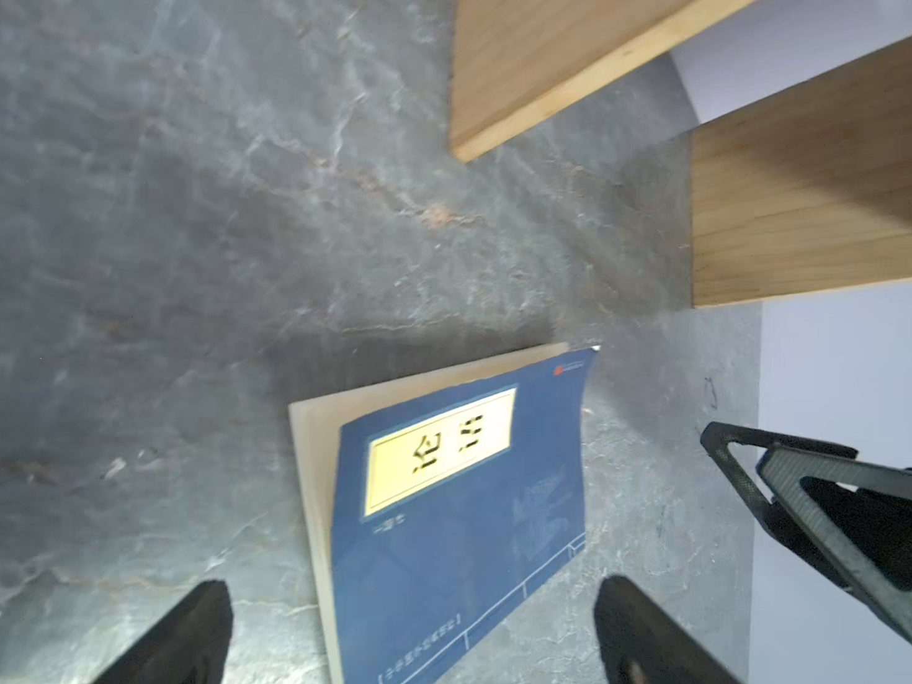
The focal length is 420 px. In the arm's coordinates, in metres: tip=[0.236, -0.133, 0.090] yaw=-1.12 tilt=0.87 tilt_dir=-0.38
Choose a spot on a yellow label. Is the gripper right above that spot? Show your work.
Yellow label: pixel (415, 456)
Going straight down, the gripper lands at: (256, 529)
Error right in the image ≈ 0.057 m
Error up in the image ≈ 0.023 m
Image right, in the arm's axes = (cos(yaw), sin(yaw)) = (cos(-1.12), sin(-1.12)) = (0.436, -0.900)
Image up, in the arm's axes = (-sin(yaw), cos(yaw)) = (0.900, 0.436)
Move = error right × image right + error up × image up = 0.057 × (0.436, -0.900) + 0.023 × (0.900, 0.436) = (0.046, -0.041) m
Target = tip + move = (0.236, -0.133) + (0.046, -0.041) = (0.282, -0.174) m
Distance to move = √(0.046² + (-0.041)²) = 0.062 m
Lined up (within 0.02 m)? 0.062 ≥ 0.02, so no
